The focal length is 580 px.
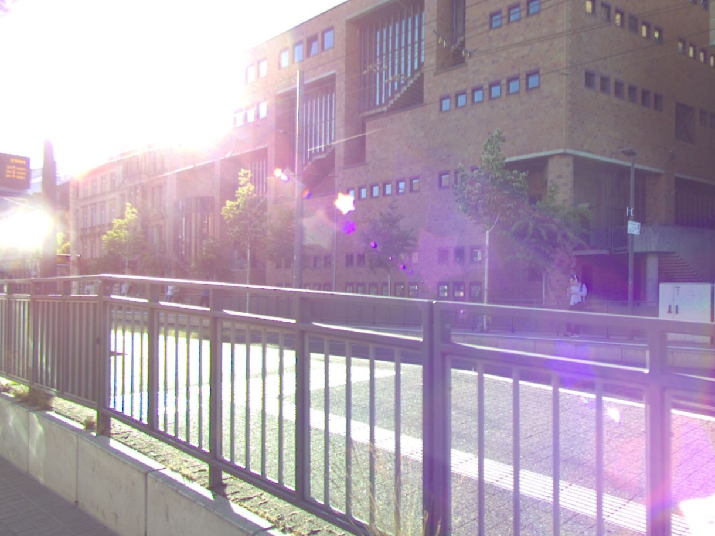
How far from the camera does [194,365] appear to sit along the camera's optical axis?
670cm

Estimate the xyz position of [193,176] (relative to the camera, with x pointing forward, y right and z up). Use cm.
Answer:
(6012, -1584, 868)

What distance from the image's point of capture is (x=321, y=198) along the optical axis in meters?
42.8

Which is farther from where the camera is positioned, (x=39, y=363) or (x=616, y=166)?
(x=616, y=166)

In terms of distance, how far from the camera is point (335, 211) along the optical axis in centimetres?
4169

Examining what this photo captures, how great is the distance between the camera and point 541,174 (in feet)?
109

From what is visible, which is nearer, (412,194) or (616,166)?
(616,166)

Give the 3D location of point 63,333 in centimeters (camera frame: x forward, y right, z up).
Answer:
(448, -208, -46)

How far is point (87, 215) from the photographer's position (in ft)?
255

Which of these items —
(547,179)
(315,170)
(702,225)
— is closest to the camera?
(547,179)

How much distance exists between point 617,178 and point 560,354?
23.8m

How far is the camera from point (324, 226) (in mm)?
42444

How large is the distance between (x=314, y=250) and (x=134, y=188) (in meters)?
29.6

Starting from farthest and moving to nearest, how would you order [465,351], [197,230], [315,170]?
[197,230] > [315,170] > [465,351]

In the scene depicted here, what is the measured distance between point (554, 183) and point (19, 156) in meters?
23.8

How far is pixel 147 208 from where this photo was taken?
6403 centimetres

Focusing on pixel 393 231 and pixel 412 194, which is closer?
pixel 393 231

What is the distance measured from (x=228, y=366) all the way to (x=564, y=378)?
17.8 feet

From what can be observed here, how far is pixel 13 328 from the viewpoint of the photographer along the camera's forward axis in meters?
5.50

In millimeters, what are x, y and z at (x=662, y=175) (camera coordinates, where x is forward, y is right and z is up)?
(32534, 17884, 5304)

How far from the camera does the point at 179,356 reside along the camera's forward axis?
791cm

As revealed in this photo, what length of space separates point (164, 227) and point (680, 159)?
47410mm

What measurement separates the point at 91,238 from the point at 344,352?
7011 cm
